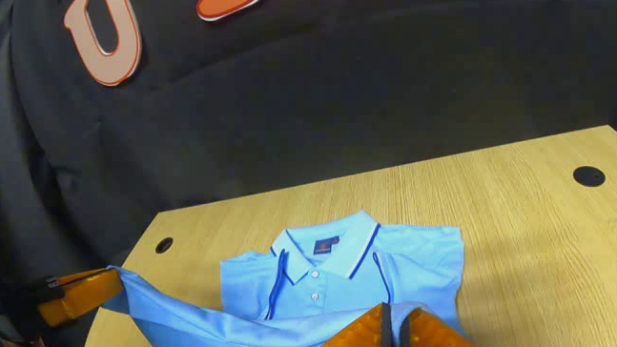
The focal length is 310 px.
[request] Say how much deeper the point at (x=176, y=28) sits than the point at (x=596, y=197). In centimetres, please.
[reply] 12 cm
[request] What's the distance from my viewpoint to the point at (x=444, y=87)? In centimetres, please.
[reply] 39 cm
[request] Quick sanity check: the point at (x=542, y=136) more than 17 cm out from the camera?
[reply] yes
